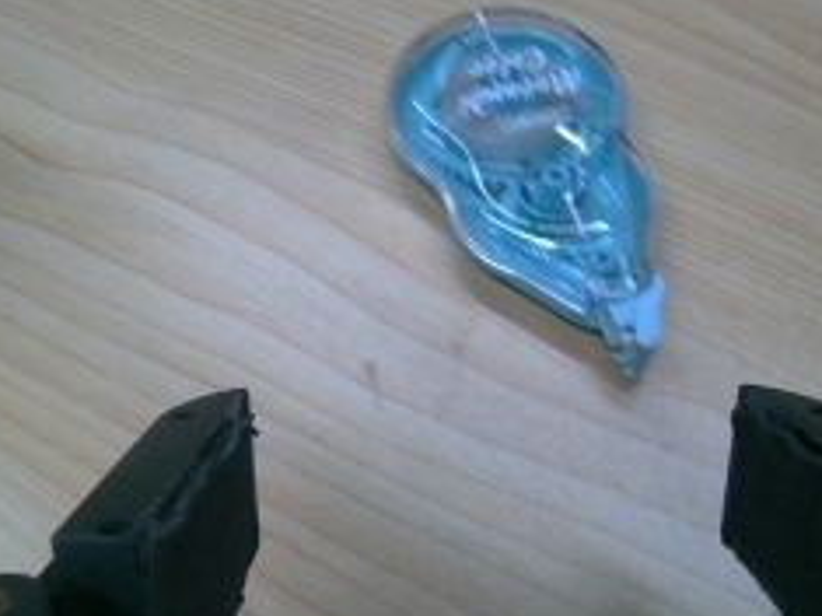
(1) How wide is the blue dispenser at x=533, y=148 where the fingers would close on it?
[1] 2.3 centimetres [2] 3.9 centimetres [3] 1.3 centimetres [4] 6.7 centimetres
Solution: [2] 3.9 centimetres
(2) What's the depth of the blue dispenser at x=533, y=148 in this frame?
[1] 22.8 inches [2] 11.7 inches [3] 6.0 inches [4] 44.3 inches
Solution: [3] 6.0 inches
